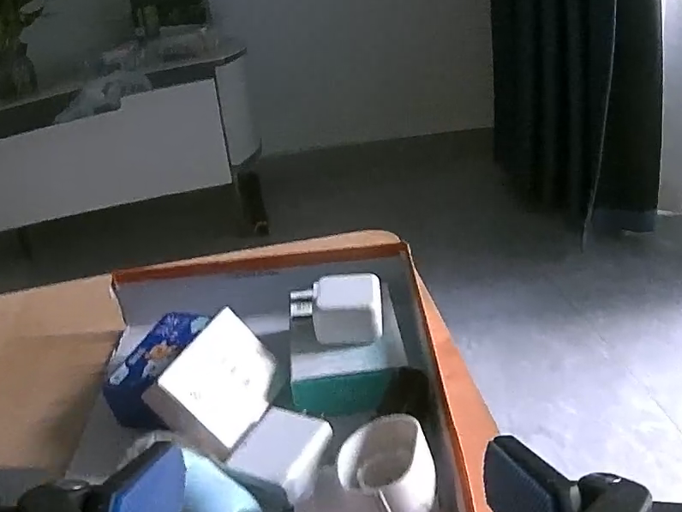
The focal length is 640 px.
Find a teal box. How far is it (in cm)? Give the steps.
Location: (331, 378)
Edges: (291, 377), (401, 340)
Apparent size = sqrt((401 - 291)**2 + (377 - 340)**2) = 116 px
Physical size ~ 7.0 cm
Distance from the camera = focal length * physical size / apparent size = 640 * 7.0 / 116 = 38.6 cm
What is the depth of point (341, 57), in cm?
162.8
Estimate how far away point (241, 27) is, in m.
1.549
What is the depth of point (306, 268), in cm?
46.1
